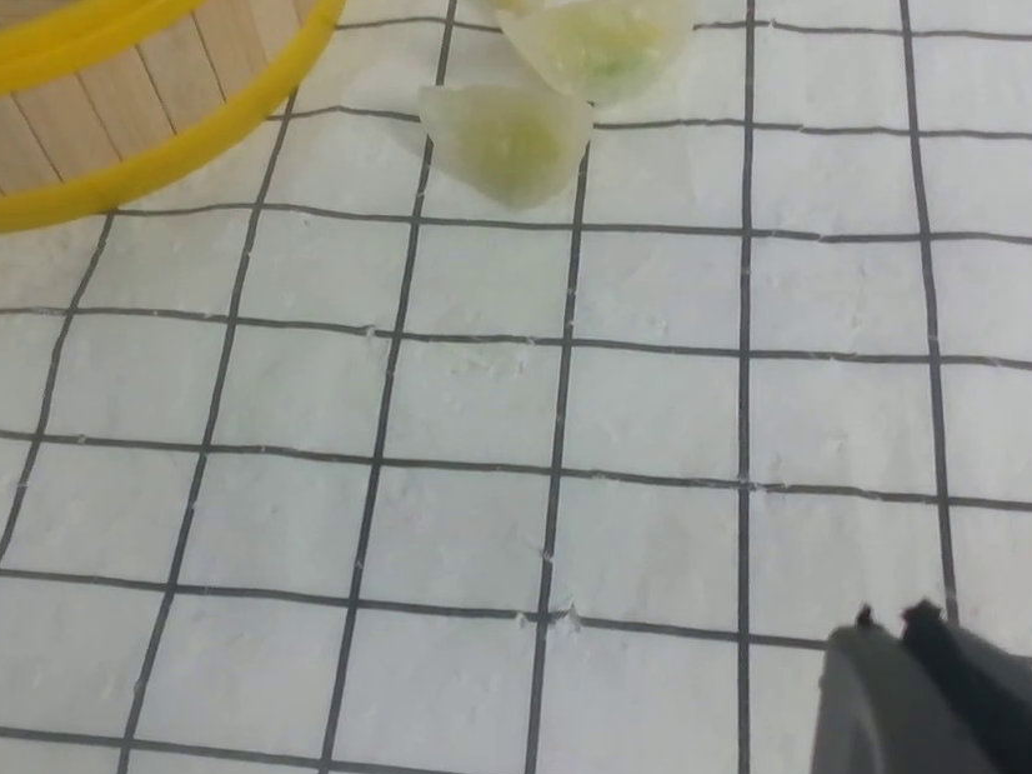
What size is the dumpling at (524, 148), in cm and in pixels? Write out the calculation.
Physical span ~ 4.7 cm
Edge pixels: (432, 140), (582, 154)
Span in pixels = sqrt((582 - 432)**2 + (154 - 140)**2) = 151 px
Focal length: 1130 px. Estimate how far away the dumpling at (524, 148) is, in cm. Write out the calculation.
Distance = focal length * physical span / span in pixels = 1130 * 4.7 / 151 = 35.2 cm
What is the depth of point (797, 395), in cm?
29.8
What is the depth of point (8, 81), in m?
0.303
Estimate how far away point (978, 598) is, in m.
0.269
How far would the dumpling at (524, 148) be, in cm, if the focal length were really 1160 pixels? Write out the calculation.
Distance = focal length * physical span / span in pixels = 1160 * 4.7 / 151 = 36.1 cm
